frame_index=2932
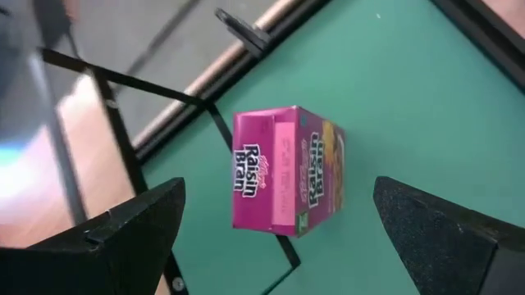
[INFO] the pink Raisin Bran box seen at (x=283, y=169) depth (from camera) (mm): 142
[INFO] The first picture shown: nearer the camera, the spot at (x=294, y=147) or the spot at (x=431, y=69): spot at (x=294, y=147)
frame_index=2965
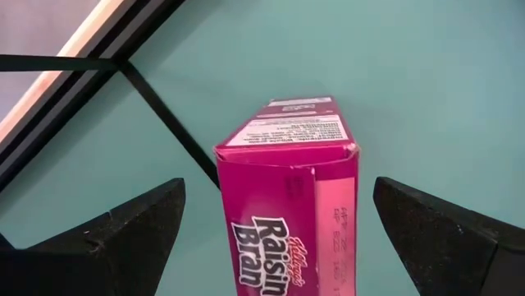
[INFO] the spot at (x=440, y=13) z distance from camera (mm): 159
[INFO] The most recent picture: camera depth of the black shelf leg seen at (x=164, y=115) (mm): 227
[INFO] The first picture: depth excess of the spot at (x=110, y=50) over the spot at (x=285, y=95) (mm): 1414
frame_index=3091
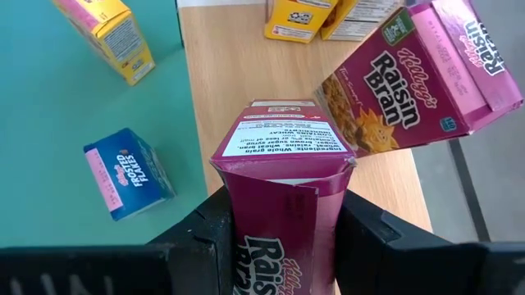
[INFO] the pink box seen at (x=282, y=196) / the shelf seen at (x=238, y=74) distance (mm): 179
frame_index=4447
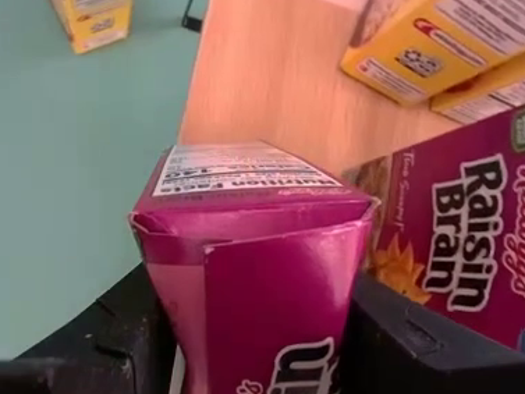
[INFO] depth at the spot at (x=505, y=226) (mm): 134
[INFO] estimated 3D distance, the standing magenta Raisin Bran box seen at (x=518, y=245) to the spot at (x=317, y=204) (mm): 82
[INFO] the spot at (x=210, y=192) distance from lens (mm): 80
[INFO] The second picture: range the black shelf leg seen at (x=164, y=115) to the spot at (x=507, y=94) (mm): 240
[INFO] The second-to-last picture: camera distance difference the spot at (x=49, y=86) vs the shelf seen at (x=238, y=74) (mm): 111
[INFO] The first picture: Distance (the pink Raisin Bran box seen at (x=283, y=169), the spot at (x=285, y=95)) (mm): 165
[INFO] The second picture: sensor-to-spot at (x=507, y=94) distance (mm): 162
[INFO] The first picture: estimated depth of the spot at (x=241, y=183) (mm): 153
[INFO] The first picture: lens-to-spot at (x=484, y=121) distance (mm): 200
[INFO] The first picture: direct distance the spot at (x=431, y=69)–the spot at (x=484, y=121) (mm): 55
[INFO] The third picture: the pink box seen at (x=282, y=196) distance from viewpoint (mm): 73
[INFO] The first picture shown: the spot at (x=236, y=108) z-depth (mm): 331
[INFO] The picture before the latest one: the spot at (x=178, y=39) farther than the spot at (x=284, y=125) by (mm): 287
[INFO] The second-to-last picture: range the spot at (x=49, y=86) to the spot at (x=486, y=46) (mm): 442
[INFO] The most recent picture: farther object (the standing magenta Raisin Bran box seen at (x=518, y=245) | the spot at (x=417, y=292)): spot at (x=417, y=292)
